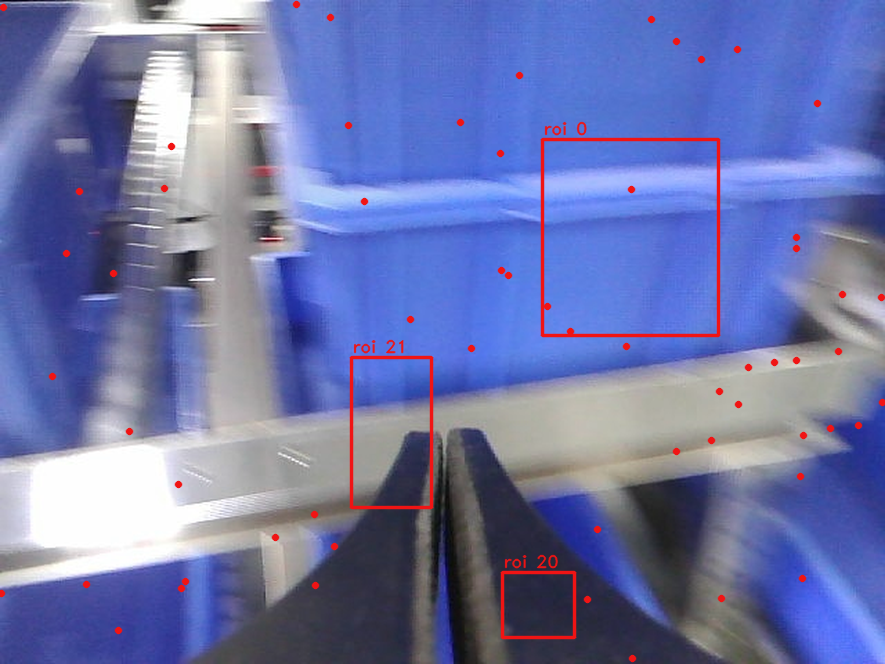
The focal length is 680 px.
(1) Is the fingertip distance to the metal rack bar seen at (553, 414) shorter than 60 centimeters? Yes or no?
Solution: yes
